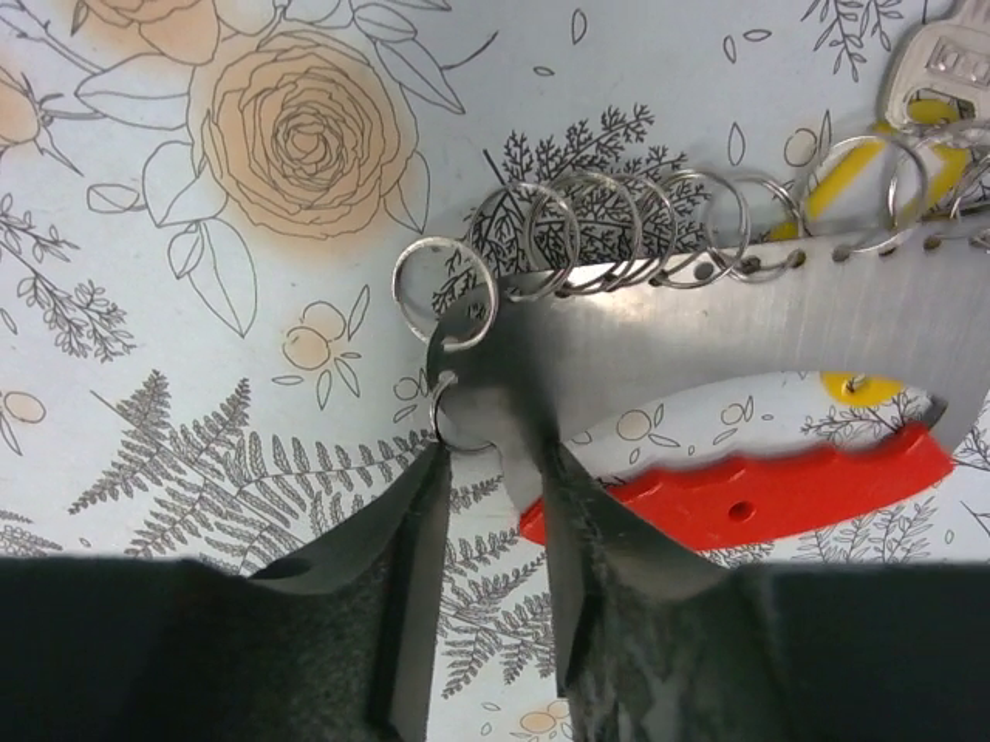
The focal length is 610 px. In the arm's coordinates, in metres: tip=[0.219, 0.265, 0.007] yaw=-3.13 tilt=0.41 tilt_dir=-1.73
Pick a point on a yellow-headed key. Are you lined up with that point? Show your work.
Yellow-headed key: at (928, 78)
Where the gripper would land: (497, 448)
Gap right in the image ≈ 0.089 m
Gap up in the image ≈ 0.083 m
Image right, in the arm's axes = (cos(yaw), sin(yaw)) = (cos(-3.13), sin(-3.13)) = (-1.000, -0.012)
Image up, in the arm's axes = (-sin(yaw), cos(yaw)) = (0.012, -1.000)
Move = gap right · image right + gap up · image up = 0.089 · (-1.000, -0.012) + 0.083 · (0.012, -1.000) = (-0.088, -0.084) m
Target = tip + move = (0.219, 0.265) + (-0.088, -0.084) = (0.131, 0.181) m
Distance to move = √((-0.088)² + (-0.084)²) = 0.122 m
Lined up (within 0.02 m)? 0.122 ≥ 0.02, so no
